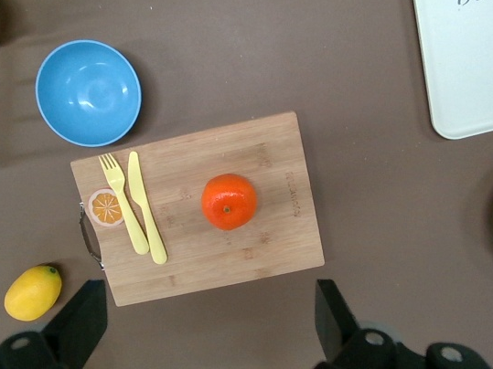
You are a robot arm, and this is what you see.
Q1. Is the gripper pointing at the orange at pixel 228,199 with an error of at most 0.01 metres? Return a boolean.
A1. false

Q2. For the cutting board at pixel 279,243 to reach the location of the orange at pixel 228,199, what distances along the camera's left/right, up/down and forward/back are needed? Use metres.
A2. left by 0.075 metres; up by 0.075 metres; back by 0.071 metres

